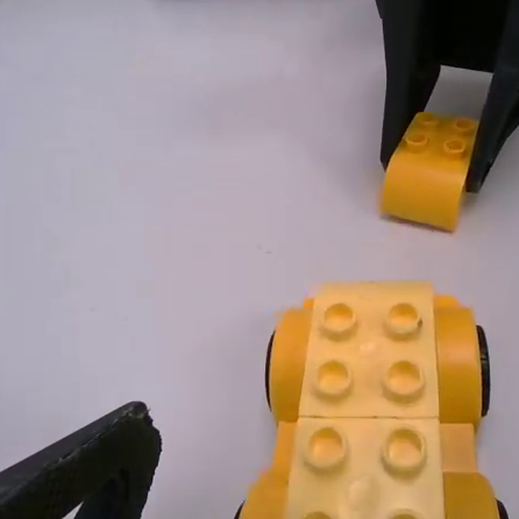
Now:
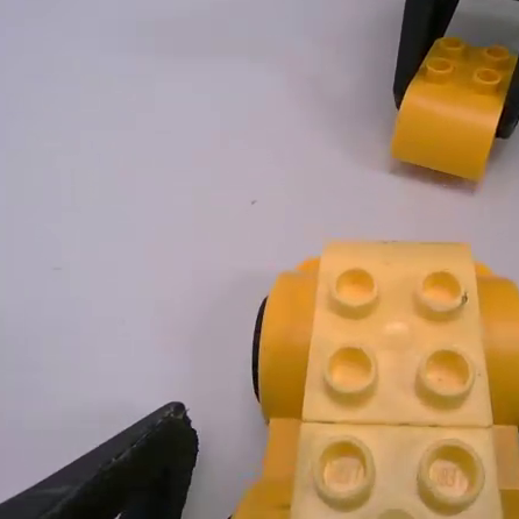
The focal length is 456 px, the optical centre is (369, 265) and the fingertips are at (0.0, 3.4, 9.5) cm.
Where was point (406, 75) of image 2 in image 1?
[390, 146]
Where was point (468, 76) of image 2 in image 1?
[439, 145]
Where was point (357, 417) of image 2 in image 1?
[338, 412]
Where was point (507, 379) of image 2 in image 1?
[458, 384]
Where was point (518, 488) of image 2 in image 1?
[473, 471]
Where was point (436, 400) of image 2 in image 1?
[395, 398]
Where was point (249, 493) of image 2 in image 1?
[260, 478]
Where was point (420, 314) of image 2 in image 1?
[387, 336]
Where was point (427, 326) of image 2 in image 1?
[392, 344]
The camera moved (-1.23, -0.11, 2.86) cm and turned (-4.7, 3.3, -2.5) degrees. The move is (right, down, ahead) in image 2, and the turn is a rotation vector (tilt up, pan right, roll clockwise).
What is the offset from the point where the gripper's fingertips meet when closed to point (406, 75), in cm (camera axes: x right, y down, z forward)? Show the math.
Match in image 1: (390, 146)
Lens distortion: small
With the camera's turn undone = (390, 146) rotated by (4.7, -3.3, 2.5) degrees = (370, 106)
Disparity in x = 370 - 406 = -36 px
Pixels from centre = 370 - 369 = 1 px
Depth = (focal length * move right - pixels from centre * move ahead) / disparity = (456 * (-1.23) - 1 * 2.86) / (-36) = (-560.88 - 2.86) / (-36) = -563.74 / (-36) = 15.7 cm
Right of the camera = (x - centre x) * depth / focal length = (406 - 369) * 15.7 / 456 = 1.3 cm
Down from the camera = (y - centre y) * depth / focal length = (75 - 265) * 15.7 / 456 = -6.5 cm
From the fingertips = (right, down, depth) - fingertips = (1.3, -6.5, 15.7) - (0.0, 3.4, 9.5) = (1.3, -9.9, 6.2) cm
Between the fingers? no
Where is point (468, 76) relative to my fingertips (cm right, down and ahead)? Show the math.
Match in image 1: (439, 145)
Lens distortion: small
With the camera's turn undone = (439, 145) rotated by (4.7, -3.3, 2.5) degrees = (420, 108)
Disparity in x = 420 - 468 = -48 px
Pixels from centre = 420 - 369 = 51 px
Depth = (focal length * move right - pixels from centre * move ahead) / disparity = (456 * (-1.23) - 51 * 2.86) / (-48) = (-560.88 - 145.86) / (-48) = -706.74 / (-48) = 14.7 cm
Right of the camera = (x - centre x) * depth / focal length = (468 - 369) * 14.7 / 456 = 3.2 cm
Down from the camera = (y - centre y) * depth / focal length = (76 - 265) * 14.7 / 456 = -6.1 cm
From the fingertips = (right, down, depth) - fingertips = (3.2, -6.1, 14.7) - (0.0, 3.4, 9.5) = (3.2, -9.5, 5.2) cm
Between the fingers? no
